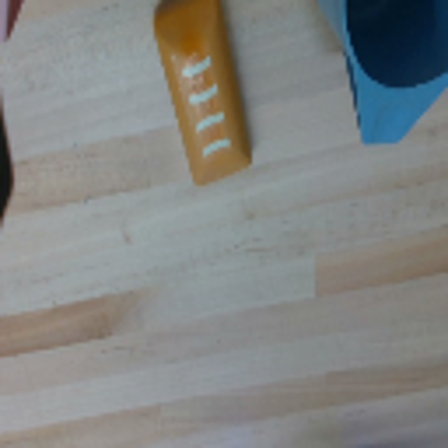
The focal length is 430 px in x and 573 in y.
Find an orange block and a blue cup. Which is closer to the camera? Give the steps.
Orange block: pixel (190, 36), depth: about 30.1 cm
Blue cup: pixel (397, 50), depth: about 26.2 cm
Depths: 26.2 < 30.1
Closer: blue cup
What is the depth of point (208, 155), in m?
0.33
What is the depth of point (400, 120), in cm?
25.7
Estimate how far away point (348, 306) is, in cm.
40.4
